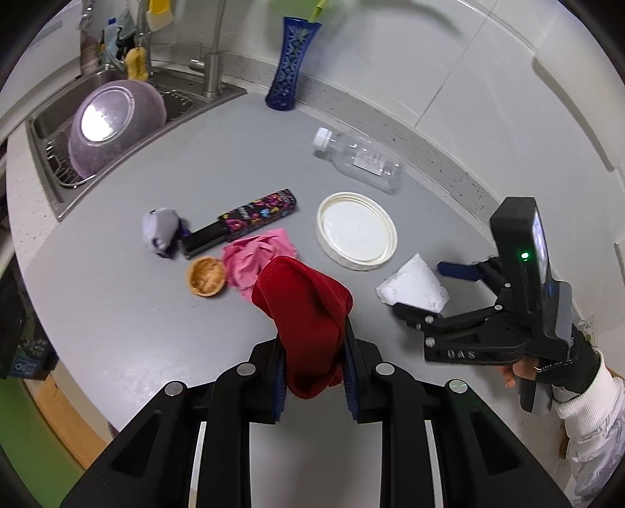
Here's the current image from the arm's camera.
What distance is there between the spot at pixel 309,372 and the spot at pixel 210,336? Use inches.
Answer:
~4.8 inches
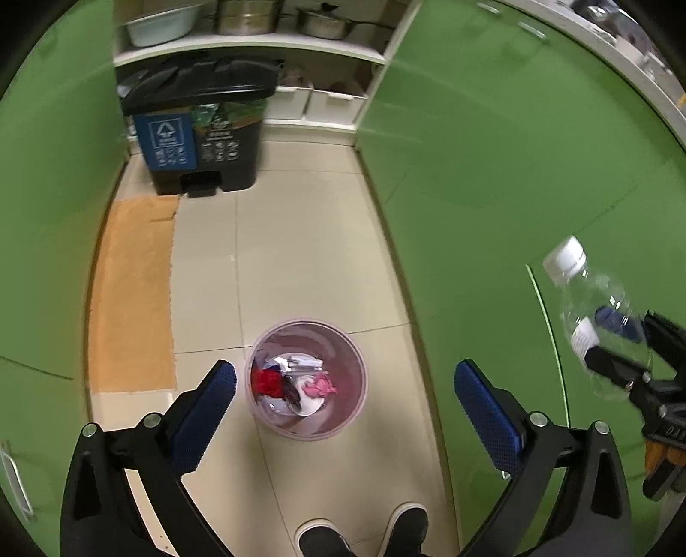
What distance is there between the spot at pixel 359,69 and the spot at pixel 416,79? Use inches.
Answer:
~17.2 inches
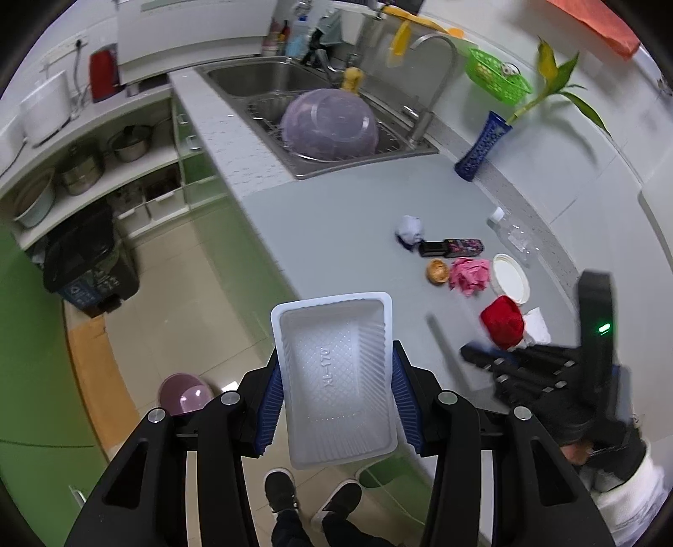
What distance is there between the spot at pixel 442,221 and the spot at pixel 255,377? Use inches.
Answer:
~15.6 inches
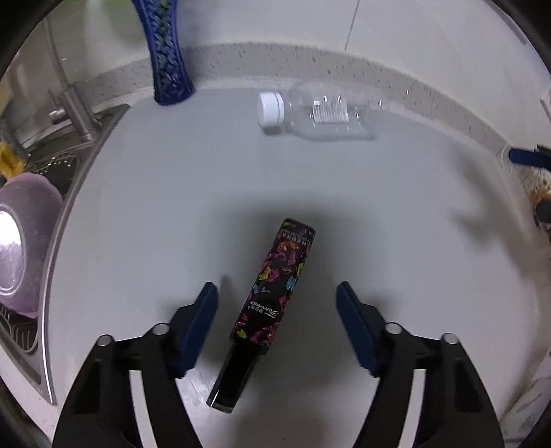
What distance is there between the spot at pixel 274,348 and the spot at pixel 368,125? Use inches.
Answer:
~10.0 inches
